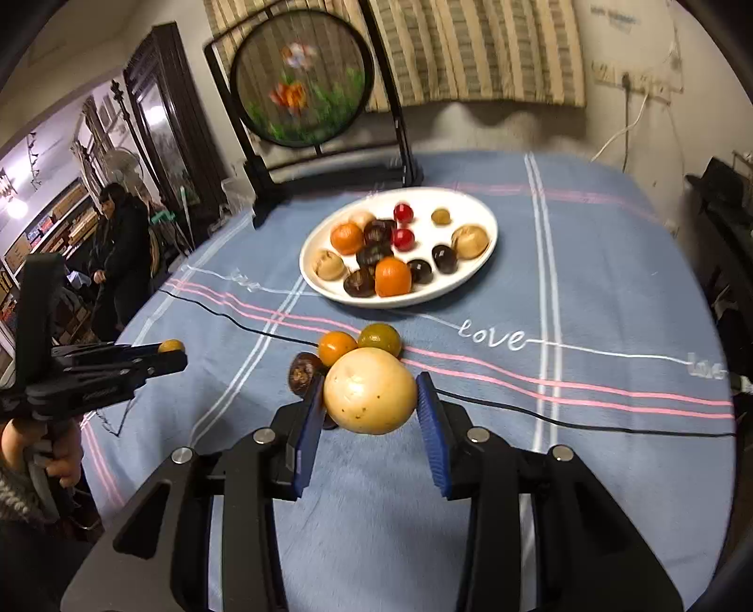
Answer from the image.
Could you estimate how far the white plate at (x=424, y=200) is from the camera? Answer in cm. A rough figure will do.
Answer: ~42cm
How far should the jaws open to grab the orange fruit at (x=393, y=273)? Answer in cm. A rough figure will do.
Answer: ~4cm
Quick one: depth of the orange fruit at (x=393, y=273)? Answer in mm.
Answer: ~284mm
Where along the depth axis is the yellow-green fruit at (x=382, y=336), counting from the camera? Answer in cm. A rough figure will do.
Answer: ~25cm
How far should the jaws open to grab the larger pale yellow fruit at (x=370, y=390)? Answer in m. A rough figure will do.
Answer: ~0.04m
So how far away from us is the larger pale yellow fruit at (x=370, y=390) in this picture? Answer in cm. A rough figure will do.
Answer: ~11cm
